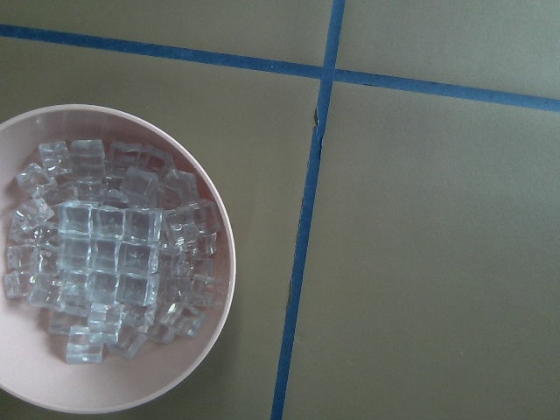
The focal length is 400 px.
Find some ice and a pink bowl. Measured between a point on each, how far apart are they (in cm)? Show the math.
Ice: pixel (55, 157), depth ≈ 29.9 cm
Pink bowl: pixel (36, 374), depth ≈ 28.9 cm
Difference across the image ≈ 15.7 cm
Depth difference = 29.9 - 28.9 = 1.0 cm
Total distance = √(difference across the image² + depth difference²) = √(15.7² + 1.0²) = 15.7 cm
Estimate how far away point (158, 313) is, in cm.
31.1
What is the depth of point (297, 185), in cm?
34.8
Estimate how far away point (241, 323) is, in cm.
35.8
